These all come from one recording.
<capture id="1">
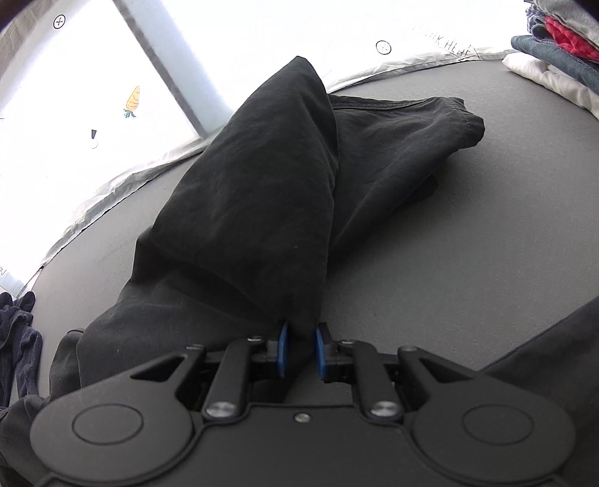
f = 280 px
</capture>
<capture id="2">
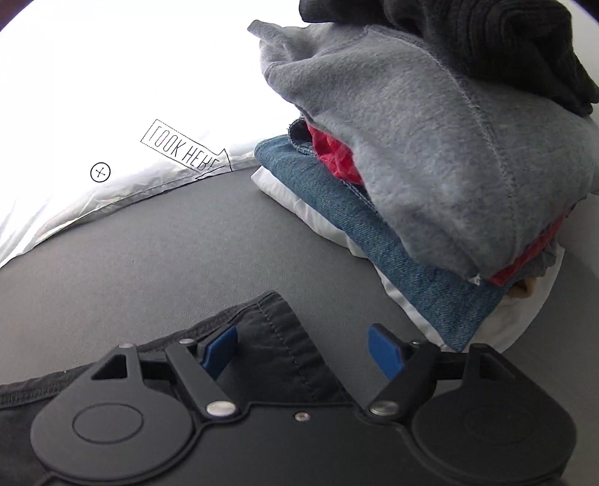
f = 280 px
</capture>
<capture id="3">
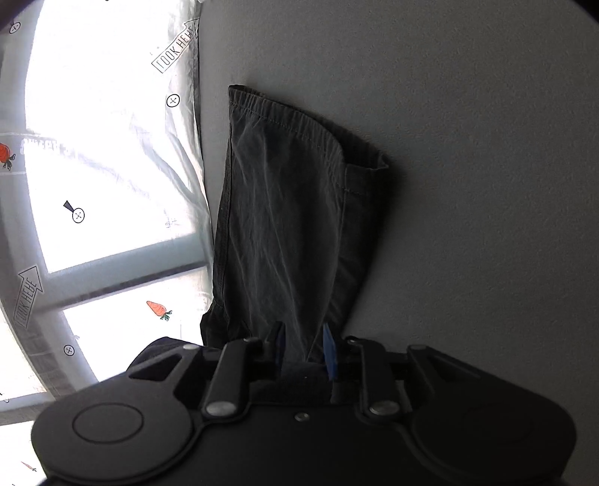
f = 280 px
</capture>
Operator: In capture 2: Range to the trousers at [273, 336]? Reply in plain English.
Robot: About 15.5 cm from the camera.
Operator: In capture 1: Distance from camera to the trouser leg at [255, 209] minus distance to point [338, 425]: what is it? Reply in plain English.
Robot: Around 8.7 cm deeper.
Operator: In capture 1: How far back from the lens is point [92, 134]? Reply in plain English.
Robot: Looks like 38.2 cm.
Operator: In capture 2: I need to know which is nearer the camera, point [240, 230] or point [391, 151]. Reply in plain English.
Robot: Point [391, 151] is in front.
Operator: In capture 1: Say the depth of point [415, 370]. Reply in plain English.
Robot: 7.2 cm from the camera.
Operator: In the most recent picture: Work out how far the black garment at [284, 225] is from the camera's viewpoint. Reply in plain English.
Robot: Somewhere near 23.8 cm.
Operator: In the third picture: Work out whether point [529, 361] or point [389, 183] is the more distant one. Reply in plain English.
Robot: Point [389, 183].
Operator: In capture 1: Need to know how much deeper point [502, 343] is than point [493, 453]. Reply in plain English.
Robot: By about 8.6 cm.
